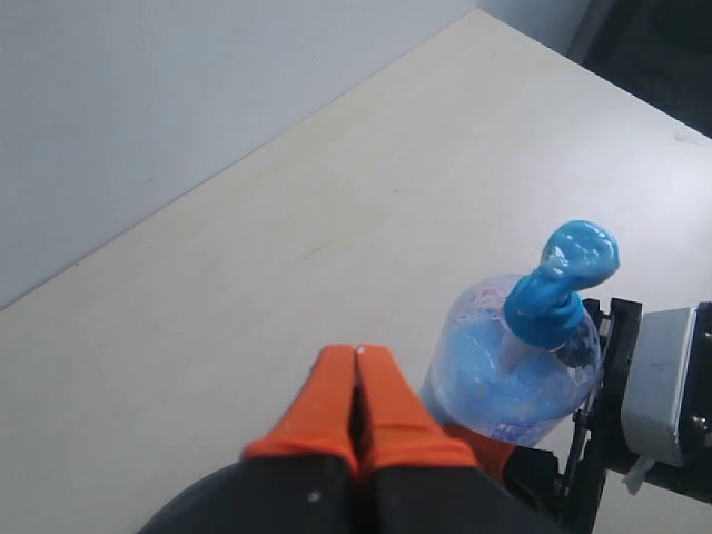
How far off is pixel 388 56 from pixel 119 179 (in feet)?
1.222

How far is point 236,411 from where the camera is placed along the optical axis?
0.433 m

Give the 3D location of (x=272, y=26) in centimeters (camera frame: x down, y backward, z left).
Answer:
(-19.6, -50.2, 7.5)

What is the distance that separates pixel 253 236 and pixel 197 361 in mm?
131

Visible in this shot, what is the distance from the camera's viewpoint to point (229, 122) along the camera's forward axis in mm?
538

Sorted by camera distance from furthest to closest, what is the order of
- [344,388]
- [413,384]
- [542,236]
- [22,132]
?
[542,236]
[413,384]
[22,132]
[344,388]

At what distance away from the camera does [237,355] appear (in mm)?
459

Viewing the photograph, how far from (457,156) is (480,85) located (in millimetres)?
128

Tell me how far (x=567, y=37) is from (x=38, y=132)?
1187 millimetres

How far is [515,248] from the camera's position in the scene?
1.801 feet

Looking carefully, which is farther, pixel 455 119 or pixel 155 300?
pixel 455 119

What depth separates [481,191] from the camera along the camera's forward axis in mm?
587

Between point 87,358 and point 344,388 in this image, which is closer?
point 344,388

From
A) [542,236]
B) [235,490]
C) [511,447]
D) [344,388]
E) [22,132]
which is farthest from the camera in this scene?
[542,236]

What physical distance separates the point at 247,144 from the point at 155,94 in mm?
140

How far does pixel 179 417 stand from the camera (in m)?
0.427

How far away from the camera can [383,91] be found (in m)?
0.663

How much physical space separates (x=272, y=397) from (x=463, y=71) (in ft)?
1.549

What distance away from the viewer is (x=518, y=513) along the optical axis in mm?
64

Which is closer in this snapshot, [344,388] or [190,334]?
[344,388]

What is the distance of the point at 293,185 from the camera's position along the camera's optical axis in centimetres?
56.7

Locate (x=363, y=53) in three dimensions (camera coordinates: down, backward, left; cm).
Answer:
(-22.0, -64.4, -1.1)

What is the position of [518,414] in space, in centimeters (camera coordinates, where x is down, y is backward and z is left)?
(8.1, -25.8, -7.7)
